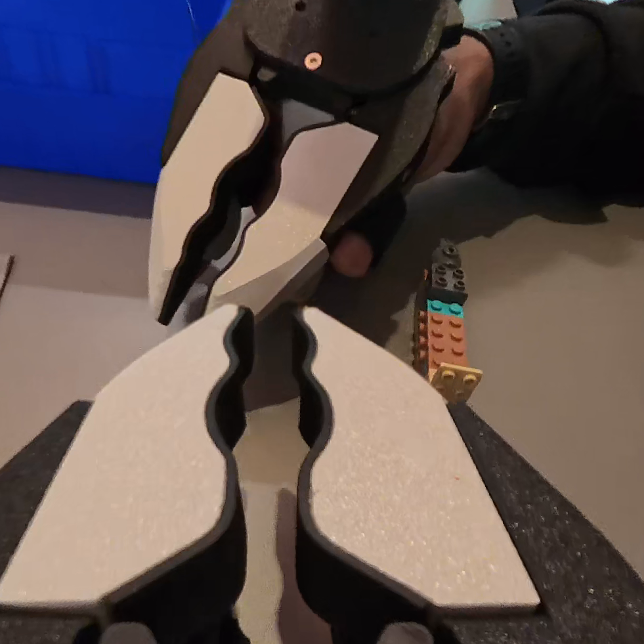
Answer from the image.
nearer item, pixel (279, 335) vs pixel (416, 391): Pixel (416, 391).
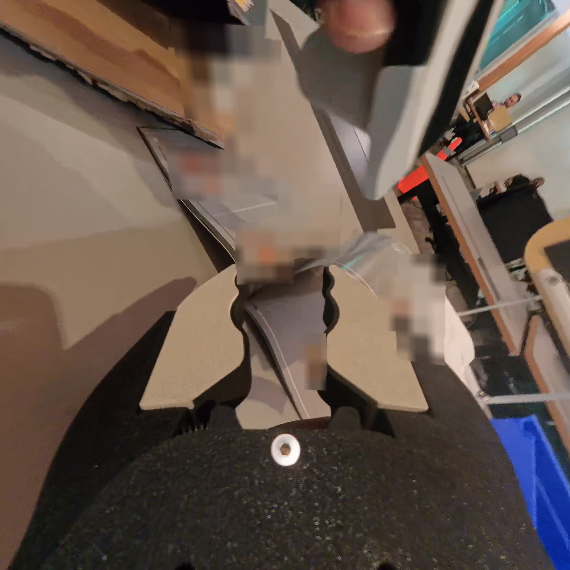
nearer item, pixel (484, 105) vs pixel (69, 178): Pixel (69, 178).
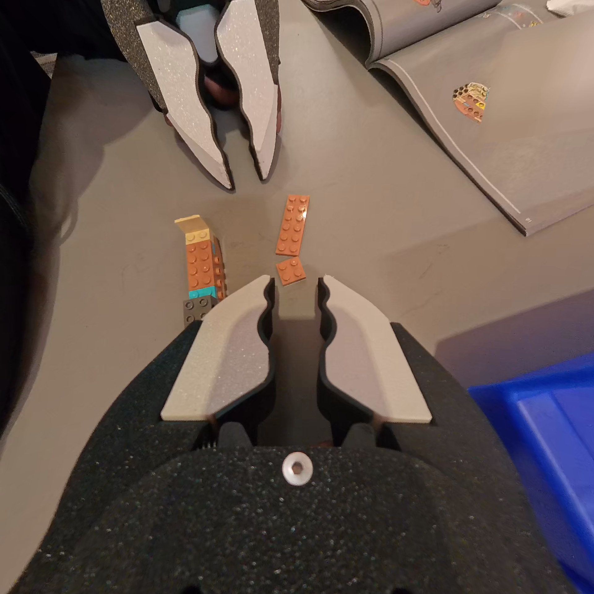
nearer item, pixel (235, 455) vs pixel (416, 54): Pixel (235, 455).
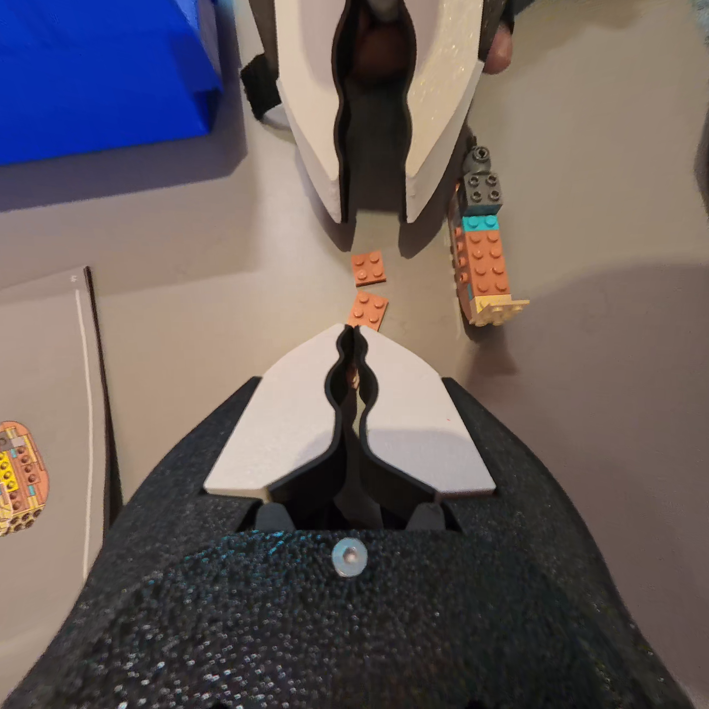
nearer item, pixel (702, 594) vs pixel (701, 4): Pixel (702, 594).
